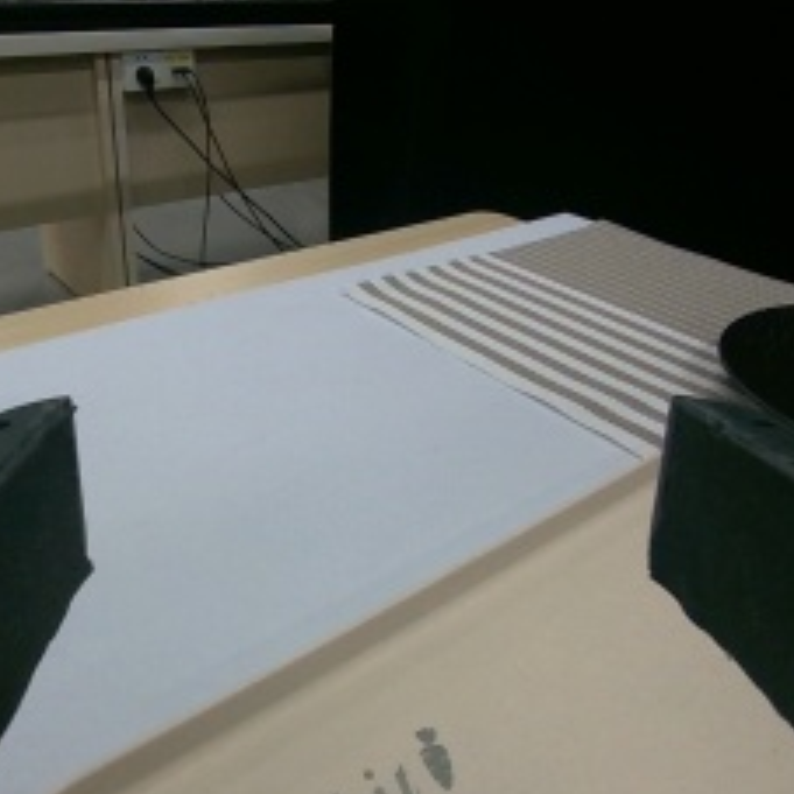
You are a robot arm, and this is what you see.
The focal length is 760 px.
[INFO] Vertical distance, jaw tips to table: 14.7 cm.
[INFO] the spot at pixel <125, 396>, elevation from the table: 0.0 cm.
